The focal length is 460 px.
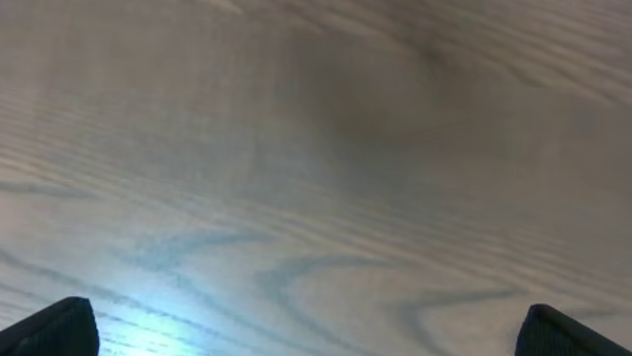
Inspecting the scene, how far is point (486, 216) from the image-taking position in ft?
1.30

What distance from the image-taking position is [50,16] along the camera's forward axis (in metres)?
0.38

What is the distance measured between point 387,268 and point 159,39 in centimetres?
27.2

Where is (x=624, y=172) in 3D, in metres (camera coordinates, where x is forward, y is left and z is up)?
(0.415, -0.275, 0.005)

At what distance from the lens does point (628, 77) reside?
42.7cm

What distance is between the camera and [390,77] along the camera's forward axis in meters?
0.40

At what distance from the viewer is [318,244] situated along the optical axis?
0.38 m

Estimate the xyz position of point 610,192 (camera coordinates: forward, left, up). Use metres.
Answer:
(0.411, -0.259, -0.012)

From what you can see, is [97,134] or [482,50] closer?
[97,134]

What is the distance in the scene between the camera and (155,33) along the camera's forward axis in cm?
38.4

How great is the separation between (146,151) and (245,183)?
0.09 meters

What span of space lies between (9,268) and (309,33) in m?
0.31

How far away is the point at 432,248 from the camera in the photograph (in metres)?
0.39

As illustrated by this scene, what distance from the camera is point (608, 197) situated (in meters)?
0.41

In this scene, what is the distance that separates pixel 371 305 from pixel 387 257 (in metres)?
0.04

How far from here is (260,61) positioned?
15.38 inches

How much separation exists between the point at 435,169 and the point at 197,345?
241 millimetres

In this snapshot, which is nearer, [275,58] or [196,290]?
[196,290]

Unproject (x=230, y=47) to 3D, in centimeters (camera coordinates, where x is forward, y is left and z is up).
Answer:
(38.9, 7.4, 11.2)

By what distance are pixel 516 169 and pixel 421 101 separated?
102 millimetres
